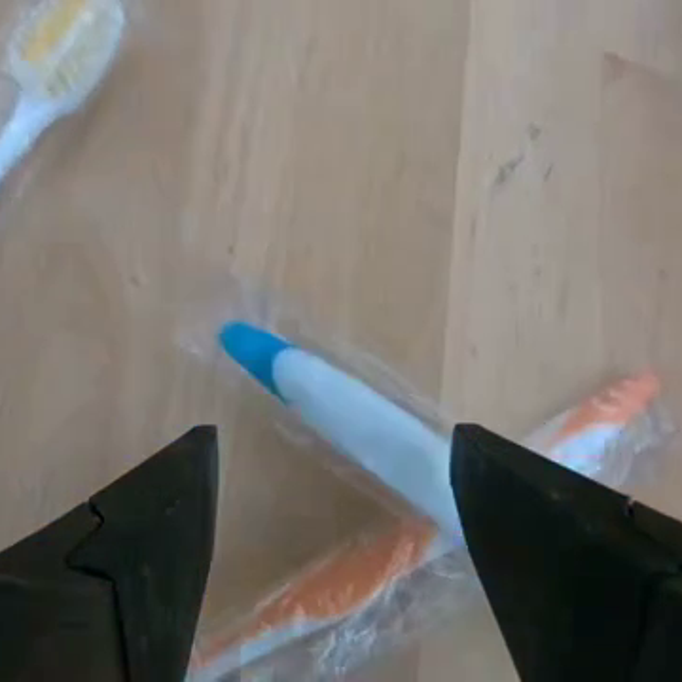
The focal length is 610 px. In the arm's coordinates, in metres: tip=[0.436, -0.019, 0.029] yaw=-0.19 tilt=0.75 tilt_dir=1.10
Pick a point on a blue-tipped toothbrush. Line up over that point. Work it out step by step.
Blue-tipped toothbrush: pixel (349, 417)
Where the gripper would land: (291, 470)
Error right in the picture ≈ 0.008 m
Error up in the picture ≈ 0.009 m
Picture right, in the arm's axes = (cos(yaw), sin(yaw)) = (cos(-0.19), sin(-0.19)) = (0.982, -0.189)
Picture up, in the arm's axes = (-sin(yaw), cos(yaw)) = (0.189, 0.982)
Move = error right × picture right + error up × picture up = 0.008 × (0.982, -0.189) + 0.009 × (0.189, 0.982) = (0.010, 0.007) m
Goal = tip + move = (0.436, -0.019) + (0.010, 0.007) = (0.446, -0.012) m
Distance to move = √(0.010² + 0.007²) = 0.012 m
Already lined up (within 0.02 m)? 0.012 < 0.02, so yes
